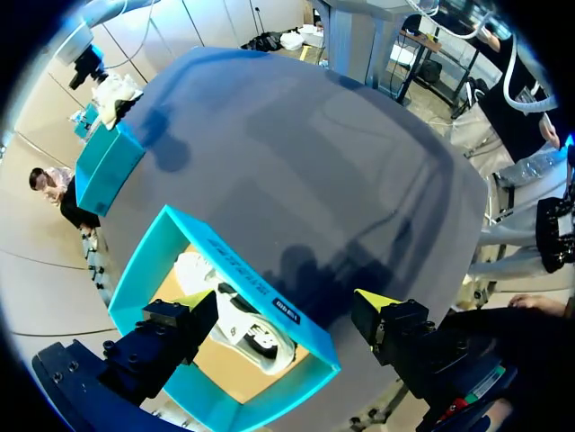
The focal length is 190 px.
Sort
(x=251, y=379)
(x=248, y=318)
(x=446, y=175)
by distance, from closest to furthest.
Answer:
(x=248, y=318) < (x=251, y=379) < (x=446, y=175)

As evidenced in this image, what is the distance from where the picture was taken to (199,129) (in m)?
0.493

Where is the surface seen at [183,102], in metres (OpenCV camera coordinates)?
(-0.394, -0.456, 0.551)

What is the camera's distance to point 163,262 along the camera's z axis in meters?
0.347

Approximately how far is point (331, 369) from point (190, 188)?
1.594 ft

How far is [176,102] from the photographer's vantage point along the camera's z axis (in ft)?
1.838

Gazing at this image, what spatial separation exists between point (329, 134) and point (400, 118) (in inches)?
9.75

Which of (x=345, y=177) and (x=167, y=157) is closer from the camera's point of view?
(x=345, y=177)

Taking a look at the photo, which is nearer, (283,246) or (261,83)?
(283,246)

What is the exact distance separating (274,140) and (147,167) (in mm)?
429

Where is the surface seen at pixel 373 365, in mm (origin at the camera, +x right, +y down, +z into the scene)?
(192, 320, 294)

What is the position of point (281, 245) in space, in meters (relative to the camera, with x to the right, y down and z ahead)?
(-0.009, 0.050, 0.383)

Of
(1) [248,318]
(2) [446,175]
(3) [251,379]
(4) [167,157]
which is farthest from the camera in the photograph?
(4) [167,157]

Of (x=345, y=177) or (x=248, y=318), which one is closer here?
(x=248, y=318)

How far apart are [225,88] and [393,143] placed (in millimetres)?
579

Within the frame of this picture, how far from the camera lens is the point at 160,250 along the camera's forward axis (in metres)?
0.319

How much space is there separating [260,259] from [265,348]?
179 millimetres

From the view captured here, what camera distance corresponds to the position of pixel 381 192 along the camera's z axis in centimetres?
38.6

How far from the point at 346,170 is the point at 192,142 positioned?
1.432ft

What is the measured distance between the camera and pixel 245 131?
18.32 inches

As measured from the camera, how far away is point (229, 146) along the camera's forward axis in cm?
45.9

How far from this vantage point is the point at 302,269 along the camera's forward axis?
0.366m

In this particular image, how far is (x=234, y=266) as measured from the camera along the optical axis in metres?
0.302
